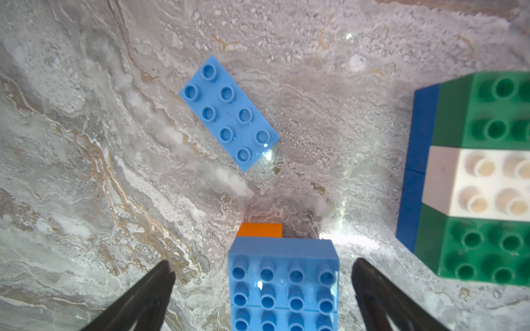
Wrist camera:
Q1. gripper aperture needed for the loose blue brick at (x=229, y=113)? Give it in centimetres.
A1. 3.1 centimetres.

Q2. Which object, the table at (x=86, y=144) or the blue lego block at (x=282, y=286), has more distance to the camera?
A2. The table.

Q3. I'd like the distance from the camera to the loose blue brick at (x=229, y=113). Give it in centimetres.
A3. 11.6 centimetres.

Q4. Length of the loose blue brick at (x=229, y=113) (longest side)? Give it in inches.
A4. 2.5 inches.

